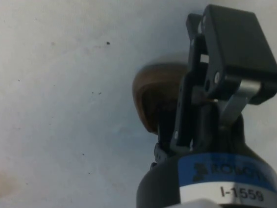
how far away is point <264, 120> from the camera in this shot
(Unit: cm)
Somewhere near 32.2 centimeters.

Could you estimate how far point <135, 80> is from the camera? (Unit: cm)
It's 27.7 centimeters away.

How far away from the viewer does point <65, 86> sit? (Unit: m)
Depth: 0.295 meters.

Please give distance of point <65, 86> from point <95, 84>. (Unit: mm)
~31 millimeters

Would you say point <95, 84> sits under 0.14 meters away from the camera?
Nope.

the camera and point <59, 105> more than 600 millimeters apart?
Nope.

